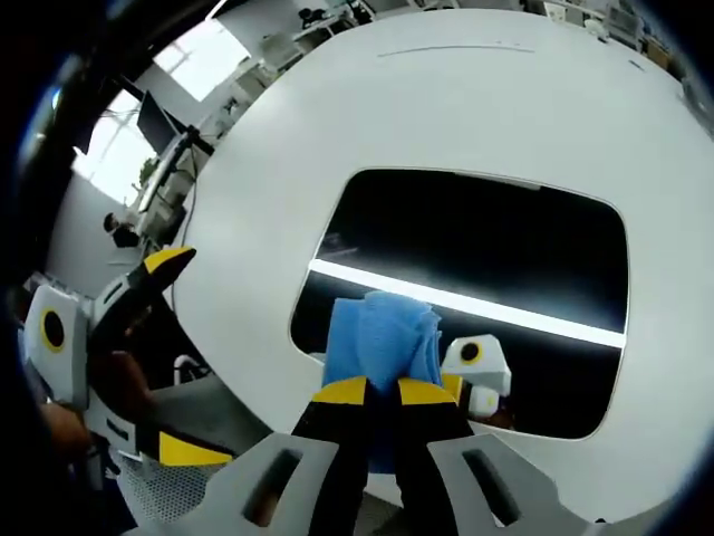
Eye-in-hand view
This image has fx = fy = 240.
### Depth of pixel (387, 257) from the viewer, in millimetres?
157 mm from the camera.

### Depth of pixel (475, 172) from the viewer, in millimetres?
150 mm from the camera.

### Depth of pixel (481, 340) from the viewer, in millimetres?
116 mm from the camera.

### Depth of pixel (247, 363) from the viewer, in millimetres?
185 mm from the camera.

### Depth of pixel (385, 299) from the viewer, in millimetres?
115 mm from the camera.

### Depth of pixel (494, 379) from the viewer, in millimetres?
106 mm from the camera.

